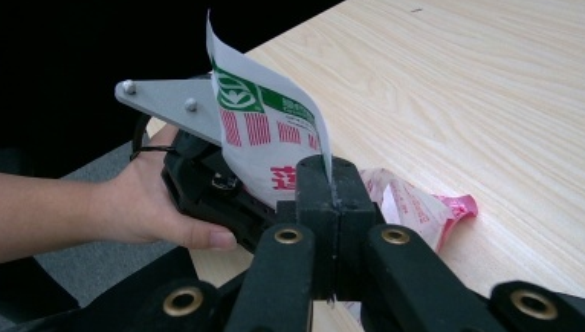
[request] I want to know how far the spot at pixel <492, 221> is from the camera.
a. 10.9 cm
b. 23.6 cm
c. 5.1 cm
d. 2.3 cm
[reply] b
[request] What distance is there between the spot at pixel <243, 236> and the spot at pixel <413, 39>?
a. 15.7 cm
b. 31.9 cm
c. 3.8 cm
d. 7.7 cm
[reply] b
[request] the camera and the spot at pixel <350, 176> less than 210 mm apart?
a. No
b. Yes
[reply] b
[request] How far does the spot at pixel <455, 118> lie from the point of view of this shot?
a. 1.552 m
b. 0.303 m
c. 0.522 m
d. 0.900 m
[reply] b
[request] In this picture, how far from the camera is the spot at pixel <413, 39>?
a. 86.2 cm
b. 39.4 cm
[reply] b
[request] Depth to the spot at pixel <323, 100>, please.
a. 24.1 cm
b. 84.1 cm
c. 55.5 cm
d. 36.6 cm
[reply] d
